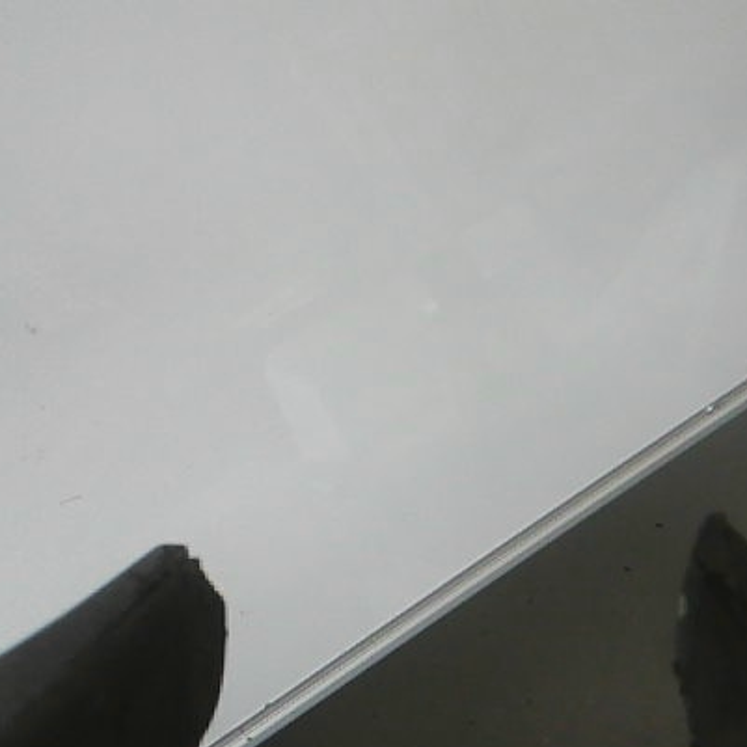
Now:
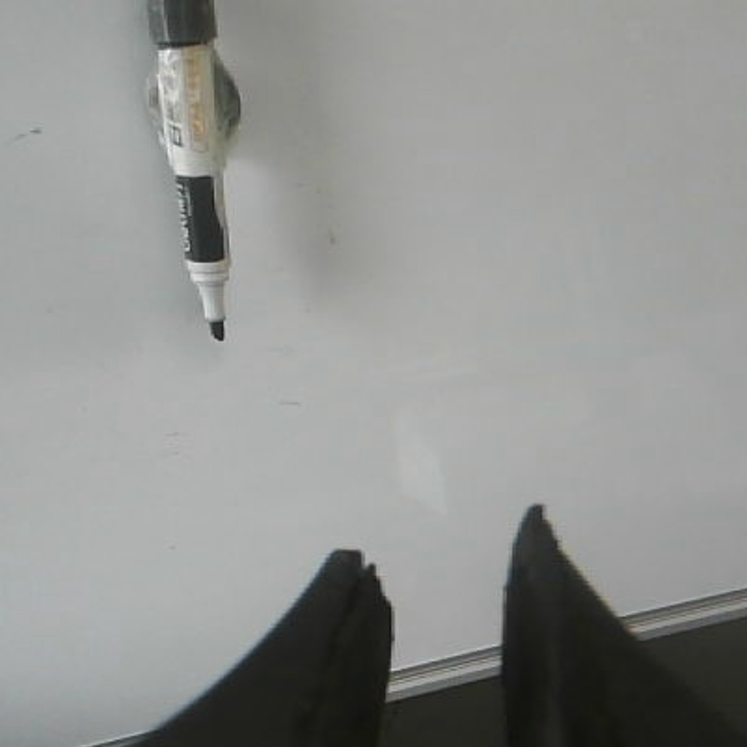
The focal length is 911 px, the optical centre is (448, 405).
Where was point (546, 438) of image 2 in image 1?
[354, 426]
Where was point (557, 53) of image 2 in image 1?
[185, 53]
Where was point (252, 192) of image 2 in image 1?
out of view
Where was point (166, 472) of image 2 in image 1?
out of view
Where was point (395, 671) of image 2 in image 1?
[301, 684]
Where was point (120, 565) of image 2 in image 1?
out of view
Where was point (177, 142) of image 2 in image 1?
out of view
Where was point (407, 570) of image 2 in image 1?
[269, 597]
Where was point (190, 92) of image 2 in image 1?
out of view
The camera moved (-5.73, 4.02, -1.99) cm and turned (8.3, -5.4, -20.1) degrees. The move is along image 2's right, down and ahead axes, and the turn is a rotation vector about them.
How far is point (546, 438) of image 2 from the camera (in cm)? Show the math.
Same point in image 1: (354, 426)
Lens distortion: small
Corrected for the turn = (354, 426) rotated by (-8.3, 5.4, 20.1) degrees = (413, 537)
Shift in x = 413 - 546 = -133 px
Pixels from centre = 413 - 448 = -35 px
Depth = (focal length × move right - pixels from centre × move ahead) / shift = (911 × (-5.73) - (-35) × (-1.99)) / (-133) = (-5220.03 - 69.65) / (-133) = -5289.68 / (-133) = 39.8 cm
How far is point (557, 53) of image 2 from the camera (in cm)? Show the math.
Same point in image 1: (185, 53)
Lens distortion: small
Corrected for the turn = (185, 53) rotated by (-8.3, 5.4, 20.1) degrees = (390, 150)
Shift in x = 390 - 557 = -167 px
Pixels from centre = 390 - 448 = -58 px
Depth = (focal length × move right - pixels from centre × move ahead) / shift = (911 × (-5.73) - (-58) × (-1.99)) / (-167) = (-5220.03 - 115.42) / (-167) = -5335.45 / (-167) = 31.9 cm
